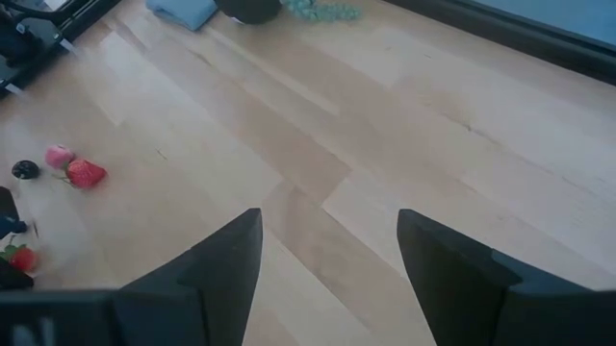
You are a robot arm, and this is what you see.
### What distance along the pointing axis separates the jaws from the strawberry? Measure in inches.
About 9.4 in.

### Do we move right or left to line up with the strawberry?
Left.

